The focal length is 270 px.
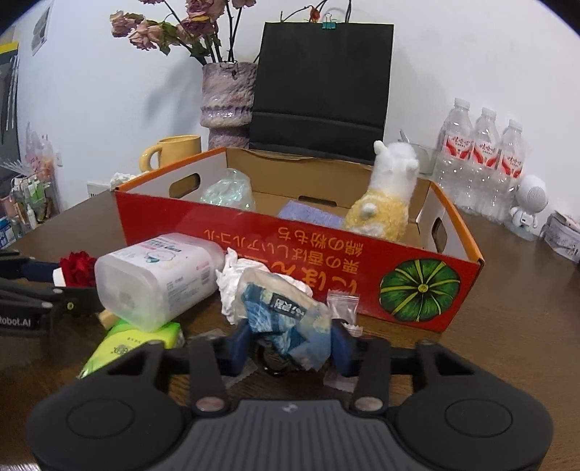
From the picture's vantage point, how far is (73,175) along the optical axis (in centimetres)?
104.1

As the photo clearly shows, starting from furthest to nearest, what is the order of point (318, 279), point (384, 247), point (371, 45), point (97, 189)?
point (97, 189), point (371, 45), point (318, 279), point (384, 247)

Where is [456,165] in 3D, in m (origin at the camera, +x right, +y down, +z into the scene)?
(0.328, -0.190, 0.435)

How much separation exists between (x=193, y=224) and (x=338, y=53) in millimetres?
408

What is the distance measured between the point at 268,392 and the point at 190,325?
0.259 ft

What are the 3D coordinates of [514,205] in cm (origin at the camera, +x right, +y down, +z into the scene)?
(48.5, -12.2, 42.5)

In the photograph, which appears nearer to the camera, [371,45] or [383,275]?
[383,275]

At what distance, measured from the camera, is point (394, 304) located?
19.2 cm

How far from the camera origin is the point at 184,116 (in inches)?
26.22

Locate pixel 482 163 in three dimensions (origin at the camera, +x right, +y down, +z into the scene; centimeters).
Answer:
(37.8, -19.2, 40.7)

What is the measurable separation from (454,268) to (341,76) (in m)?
0.401

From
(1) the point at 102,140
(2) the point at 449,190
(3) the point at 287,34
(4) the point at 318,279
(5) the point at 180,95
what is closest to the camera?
(4) the point at 318,279

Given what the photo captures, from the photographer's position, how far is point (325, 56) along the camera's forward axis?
0.380 m

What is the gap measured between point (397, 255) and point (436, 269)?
0.030 m

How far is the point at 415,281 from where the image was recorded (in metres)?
0.175

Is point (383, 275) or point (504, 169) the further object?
point (504, 169)

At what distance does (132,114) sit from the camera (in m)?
0.723

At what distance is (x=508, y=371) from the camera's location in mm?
157

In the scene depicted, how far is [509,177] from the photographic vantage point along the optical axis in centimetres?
39.1

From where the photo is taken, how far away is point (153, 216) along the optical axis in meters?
0.222

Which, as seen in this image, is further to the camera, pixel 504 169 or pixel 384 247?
pixel 504 169

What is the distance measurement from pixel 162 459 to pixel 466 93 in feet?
2.134

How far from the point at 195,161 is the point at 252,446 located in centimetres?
37.2
